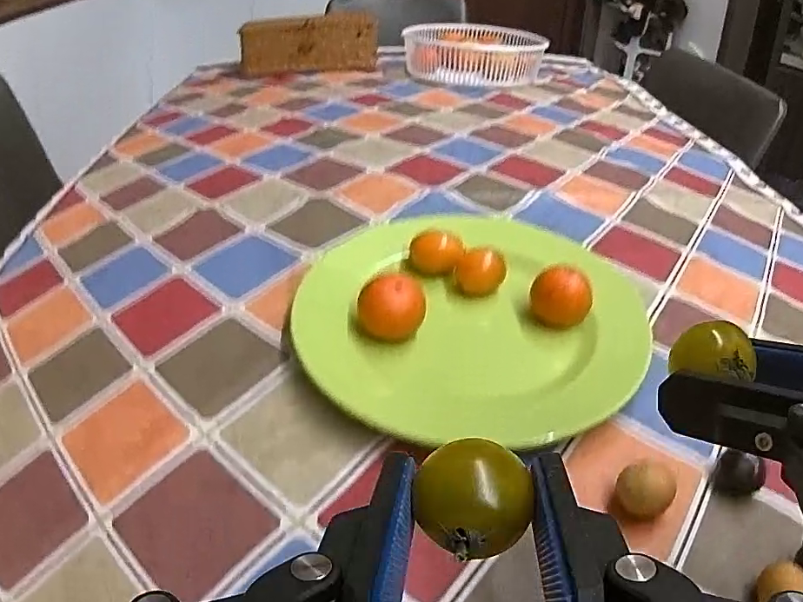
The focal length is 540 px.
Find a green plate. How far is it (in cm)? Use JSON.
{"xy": [479, 386], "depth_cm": 29.3}
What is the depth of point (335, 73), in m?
0.854
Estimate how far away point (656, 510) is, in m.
0.227
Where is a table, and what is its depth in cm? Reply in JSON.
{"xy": [149, 438], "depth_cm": 24.5}
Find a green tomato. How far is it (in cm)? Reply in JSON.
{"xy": [474, 499], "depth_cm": 10.2}
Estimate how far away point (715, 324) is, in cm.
14.8
